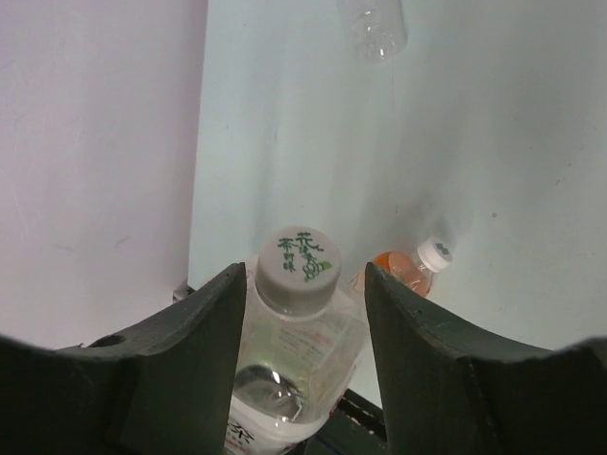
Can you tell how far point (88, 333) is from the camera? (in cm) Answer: It's 73.0 centimetres away.
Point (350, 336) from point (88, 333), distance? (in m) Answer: Roughly 0.725 metres in a straight line.
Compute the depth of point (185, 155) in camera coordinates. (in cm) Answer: It's about 79.4 centimetres away.
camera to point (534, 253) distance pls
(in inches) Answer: Somewhere near 12.6 inches.
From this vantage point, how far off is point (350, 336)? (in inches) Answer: Point (350, 336) sits about 6.9 inches away.
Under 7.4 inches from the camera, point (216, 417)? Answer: Yep
